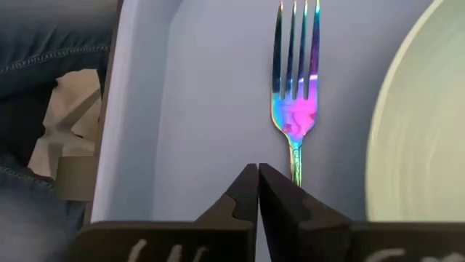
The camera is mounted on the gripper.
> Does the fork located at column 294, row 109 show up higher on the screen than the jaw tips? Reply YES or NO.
YES.
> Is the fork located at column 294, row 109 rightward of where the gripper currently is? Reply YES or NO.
YES.
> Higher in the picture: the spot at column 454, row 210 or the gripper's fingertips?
The gripper's fingertips.
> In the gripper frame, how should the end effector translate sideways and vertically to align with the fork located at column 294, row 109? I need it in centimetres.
Right 2.3 cm / up 2.2 cm.
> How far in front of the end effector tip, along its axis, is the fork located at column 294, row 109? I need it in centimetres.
2.9 cm.
